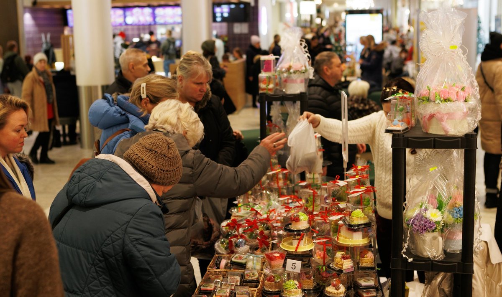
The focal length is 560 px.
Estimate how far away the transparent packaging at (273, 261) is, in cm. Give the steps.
Endpoints: (264, 255), (285, 255)
Actual span ≈ 10.5 cm
Apparent span = 285 - 264 = 21 px
Depth = focal length * actual span / apparent span = 560 * 10.5 / 21 = 280.0 cm
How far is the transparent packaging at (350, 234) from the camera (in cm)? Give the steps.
Endpoints: (337, 232), (370, 240)
Actual span ≈ 16.6 cm
Apparent span = sqrt((370 - 337)^2 + (240 - 232)^2) = 34 px
Depth = focal length * actual span / apparent span = 560 * 16.6 / 34 = 273.4 cm
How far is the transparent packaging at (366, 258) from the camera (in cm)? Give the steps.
Endpoints: (366, 247), (366, 269)
Actual span ≈ 10.3 cm
Apparent span = 269 - 247 = 22 px
Depth = focal length * actual span / apparent span = 560 * 10.3 / 22 = 262.2 cm
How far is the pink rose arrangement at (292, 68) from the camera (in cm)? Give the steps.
Endpoints: (276, 67), (308, 67)
Actual span ≈ 22.1 cm
Apparent span = 308 - 276 = 32 px
Depth = focal length * actual span / apparent span = 560 * 22.1 / 32 = 386.8 cm
